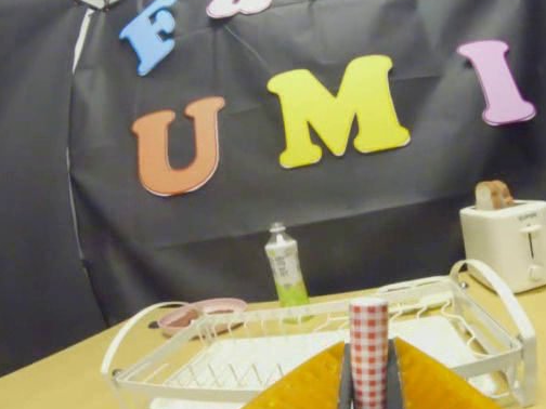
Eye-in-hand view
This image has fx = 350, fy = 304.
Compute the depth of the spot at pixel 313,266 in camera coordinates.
~893 millimetres
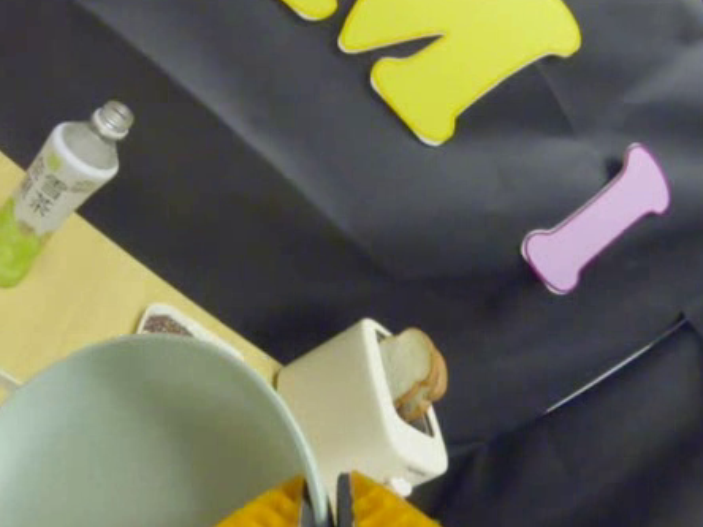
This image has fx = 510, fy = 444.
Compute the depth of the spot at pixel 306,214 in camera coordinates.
~716 millimetres
